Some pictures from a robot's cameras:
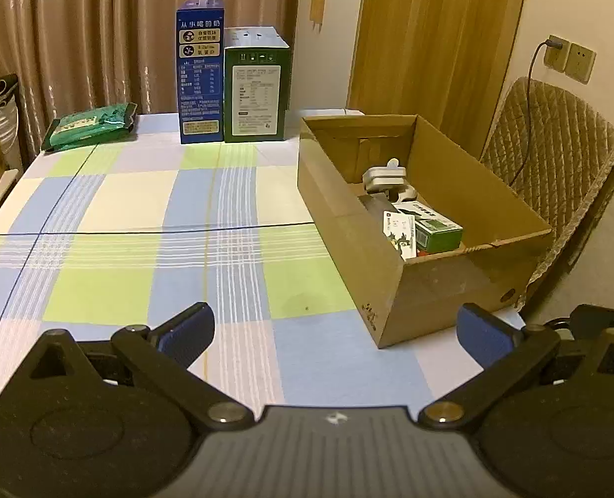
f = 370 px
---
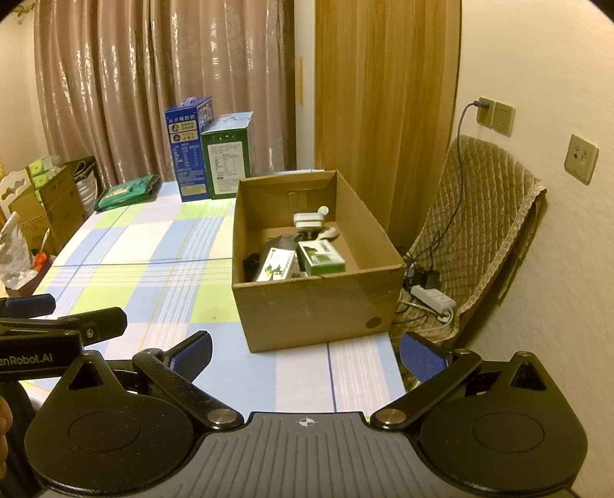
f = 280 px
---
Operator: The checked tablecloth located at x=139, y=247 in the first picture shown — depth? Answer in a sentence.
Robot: In camera coordinates, the checked tablecloth located at x=139, y=247 in the first picture shown has a depth of 48.8cm.
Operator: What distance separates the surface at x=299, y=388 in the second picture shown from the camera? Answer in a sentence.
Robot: The camera's distance to the surface at x=299, y=388 in the second picture shown comes out to 34.8cm.
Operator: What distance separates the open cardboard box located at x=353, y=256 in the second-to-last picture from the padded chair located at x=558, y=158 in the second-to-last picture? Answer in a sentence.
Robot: The segment joining the open cardboard box located at x=353, y=256 in the second-to-last picture and the padded chair located at x=558, y=158 in the second-to-last picture has a length of 67.4cm.
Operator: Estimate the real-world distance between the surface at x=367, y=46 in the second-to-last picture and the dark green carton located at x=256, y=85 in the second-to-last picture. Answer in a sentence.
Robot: The dark green carton located at x=256, y=85 in the second-to-last picture lies at a distance from the surface at x=367, y=46 in the second-to-last picture of about 34.3cm.
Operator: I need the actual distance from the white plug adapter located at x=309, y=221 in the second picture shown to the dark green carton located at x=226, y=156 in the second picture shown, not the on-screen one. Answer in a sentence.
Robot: Measured in 3D, the distance from the white plug adapter located at x=309, y=221 in the second picture shown to the dark green carton located at x=226, y=156 in the second picture shown is 31.5cm.
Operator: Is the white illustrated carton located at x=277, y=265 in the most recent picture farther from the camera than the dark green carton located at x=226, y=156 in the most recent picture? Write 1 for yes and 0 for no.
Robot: 0
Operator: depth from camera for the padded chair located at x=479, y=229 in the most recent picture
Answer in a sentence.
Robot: The padded chair located at x=479, y=229 in the most recent picture is at a depth of 70.3cm.
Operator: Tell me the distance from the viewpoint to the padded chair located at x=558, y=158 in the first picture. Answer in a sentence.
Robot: The camera depth at the padded chair located at x=558, y=158 in the first picture is 72.5cm.
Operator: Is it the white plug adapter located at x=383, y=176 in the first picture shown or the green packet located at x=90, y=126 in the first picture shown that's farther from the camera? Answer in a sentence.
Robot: Between the white plug adapter located at x=383, y=176 in the first picture shown and the green packet located at x=90, y=126 in the first picture shown, the object deeper in the scene is the green packet.
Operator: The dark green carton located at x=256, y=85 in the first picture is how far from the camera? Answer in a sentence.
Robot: The range from the camera to the dark green carton located at x=256, y=85 in the first picture is 65.7cm.
